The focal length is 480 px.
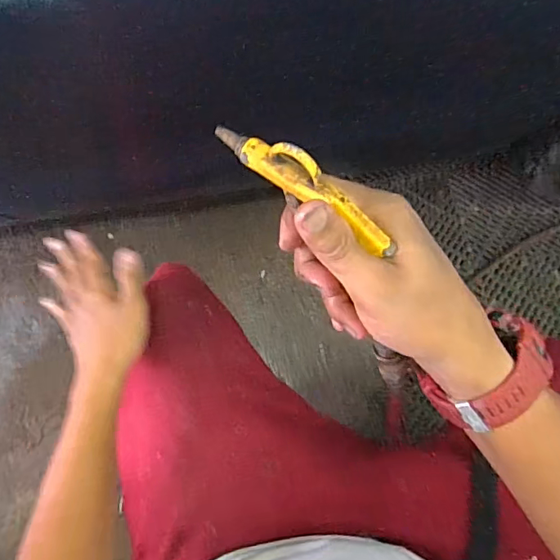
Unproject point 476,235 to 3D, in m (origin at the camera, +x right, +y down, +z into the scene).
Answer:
(0.369, -0.095, 0.968)

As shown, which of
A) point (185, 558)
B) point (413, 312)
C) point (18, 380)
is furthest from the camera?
point (18, 380)

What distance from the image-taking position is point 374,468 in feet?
1.84

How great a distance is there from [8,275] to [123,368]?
2.013 feet

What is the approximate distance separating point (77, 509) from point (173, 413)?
0.491ft

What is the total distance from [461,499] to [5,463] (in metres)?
0.75

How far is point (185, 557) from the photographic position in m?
0.52

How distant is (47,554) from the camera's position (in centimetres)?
39.9

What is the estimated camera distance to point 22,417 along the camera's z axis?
34.98 inches

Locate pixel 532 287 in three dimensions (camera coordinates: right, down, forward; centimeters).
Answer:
(46.3, 0.4, 96.4)

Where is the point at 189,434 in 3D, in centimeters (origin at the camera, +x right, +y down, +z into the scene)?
(-10.5, 16.6, 55.1)

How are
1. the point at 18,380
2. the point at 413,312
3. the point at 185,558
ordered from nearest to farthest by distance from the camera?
the point at 413,312, the point at 185,558, the point at 18,380

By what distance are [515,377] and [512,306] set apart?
2.341 feet

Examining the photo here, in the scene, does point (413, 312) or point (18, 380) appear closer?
point (413, 312)

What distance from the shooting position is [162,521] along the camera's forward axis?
532 millimetres

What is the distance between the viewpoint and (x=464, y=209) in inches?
37.83

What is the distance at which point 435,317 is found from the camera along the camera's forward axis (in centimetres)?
27.7

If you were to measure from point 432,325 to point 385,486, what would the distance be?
1.095ft

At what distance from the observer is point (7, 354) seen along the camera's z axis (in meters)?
0.91

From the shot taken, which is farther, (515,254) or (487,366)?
(515,254)

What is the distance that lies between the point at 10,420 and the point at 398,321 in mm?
865

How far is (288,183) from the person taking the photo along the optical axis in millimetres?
275
